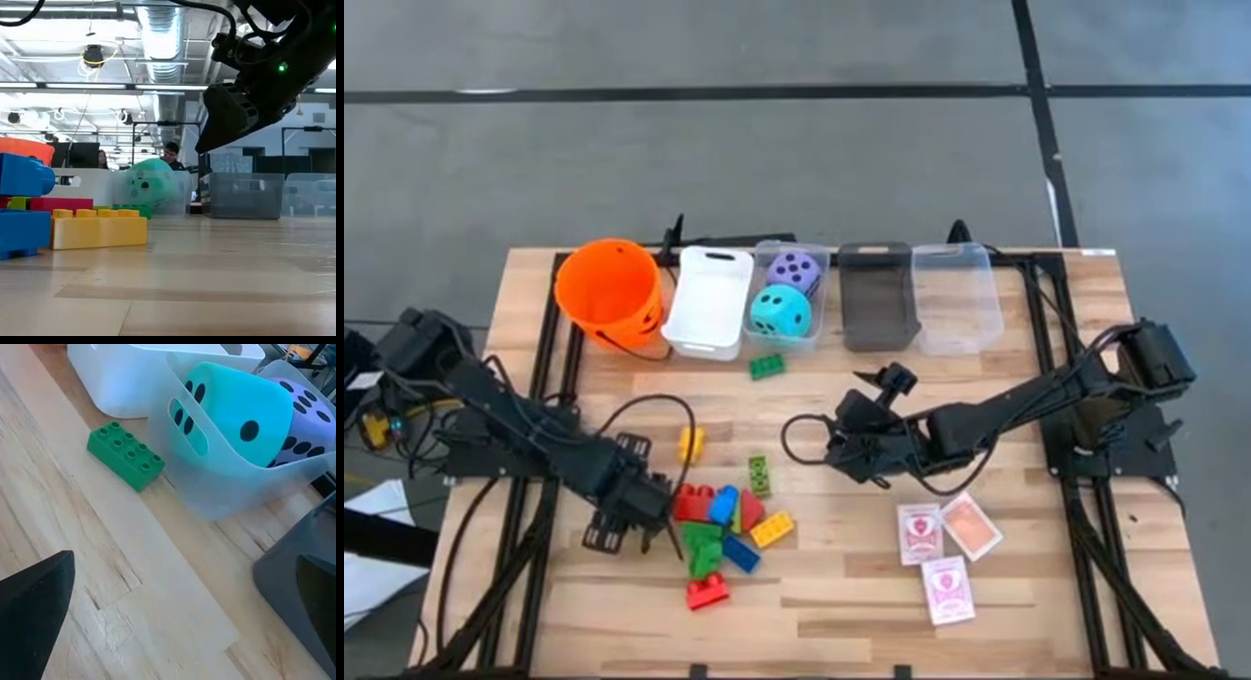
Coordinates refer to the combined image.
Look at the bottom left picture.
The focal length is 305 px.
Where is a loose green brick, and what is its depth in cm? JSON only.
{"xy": [127, 455], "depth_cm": 25.8}
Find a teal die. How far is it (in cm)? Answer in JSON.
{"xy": [238, 413], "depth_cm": 23.5}
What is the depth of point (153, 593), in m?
0.219
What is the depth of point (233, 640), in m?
0.221
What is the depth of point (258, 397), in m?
0.235
